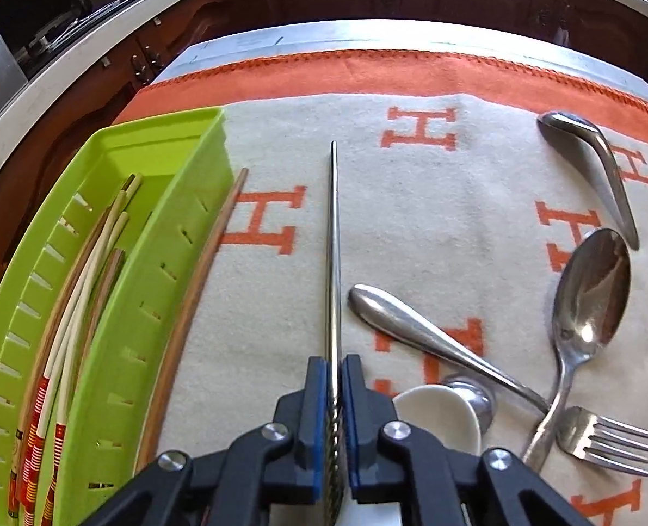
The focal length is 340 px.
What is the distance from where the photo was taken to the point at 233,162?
0.201 metres

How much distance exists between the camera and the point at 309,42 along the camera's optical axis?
0.987ft

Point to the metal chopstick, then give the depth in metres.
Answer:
(333, 253), 0.154 metres

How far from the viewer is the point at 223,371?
0.437 feet

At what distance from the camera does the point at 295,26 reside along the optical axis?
1.117 feet

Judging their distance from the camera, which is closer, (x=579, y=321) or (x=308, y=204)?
(x=579, y=321)

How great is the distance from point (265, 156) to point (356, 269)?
99mm

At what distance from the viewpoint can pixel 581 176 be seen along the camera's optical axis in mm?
160

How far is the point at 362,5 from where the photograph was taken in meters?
0.586

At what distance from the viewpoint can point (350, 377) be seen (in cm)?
10.4

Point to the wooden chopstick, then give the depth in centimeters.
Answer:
(193,307), 15.2 centimeters

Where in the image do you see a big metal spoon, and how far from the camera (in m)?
(588, 307), 0.107 m

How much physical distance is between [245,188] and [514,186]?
0.506 feet

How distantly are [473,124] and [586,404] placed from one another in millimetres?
177

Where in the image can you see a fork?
(610,440)

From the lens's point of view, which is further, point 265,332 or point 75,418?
point 265,332

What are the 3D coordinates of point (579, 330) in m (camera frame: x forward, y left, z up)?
(0.107, -0.107, -0.027)

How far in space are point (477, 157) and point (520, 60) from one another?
19.6cm

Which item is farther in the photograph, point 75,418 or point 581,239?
point 581,239

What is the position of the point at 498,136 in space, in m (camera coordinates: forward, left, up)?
(0.183, -0.111, 0.083)

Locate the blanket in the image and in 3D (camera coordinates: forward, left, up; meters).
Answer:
(441, 209), at (0.159, -0.059, 0.027)

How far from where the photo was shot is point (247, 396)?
0.126 metres

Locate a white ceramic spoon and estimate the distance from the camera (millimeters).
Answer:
[441, 421], 107 millimeters
